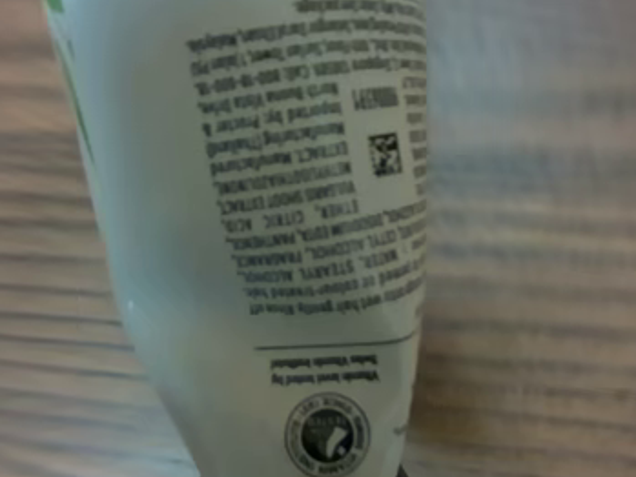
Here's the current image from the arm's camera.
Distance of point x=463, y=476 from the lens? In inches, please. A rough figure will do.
6
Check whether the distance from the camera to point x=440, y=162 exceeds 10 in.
No.
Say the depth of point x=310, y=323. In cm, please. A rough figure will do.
6
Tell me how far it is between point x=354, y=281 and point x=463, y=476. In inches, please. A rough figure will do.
4
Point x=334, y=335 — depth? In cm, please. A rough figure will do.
6
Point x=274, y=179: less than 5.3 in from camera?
Yes.
